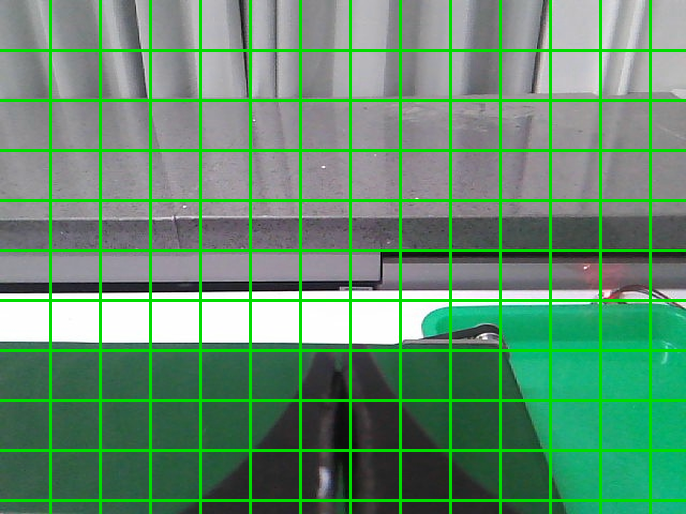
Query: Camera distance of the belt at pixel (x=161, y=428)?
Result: 33.6 cm
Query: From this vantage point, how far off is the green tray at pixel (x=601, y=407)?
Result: 44.0 cm
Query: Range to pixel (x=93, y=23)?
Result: 109.6 cm
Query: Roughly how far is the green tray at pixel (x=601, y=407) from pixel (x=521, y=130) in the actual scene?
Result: 54.0 cm
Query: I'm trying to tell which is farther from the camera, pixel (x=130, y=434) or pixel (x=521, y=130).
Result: pixel (x=521, y=130)
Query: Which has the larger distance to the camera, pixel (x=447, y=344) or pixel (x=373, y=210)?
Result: pixel (x=373, y=210)
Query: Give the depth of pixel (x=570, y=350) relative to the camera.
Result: 50.3 cm
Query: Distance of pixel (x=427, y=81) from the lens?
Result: 114.1 cm
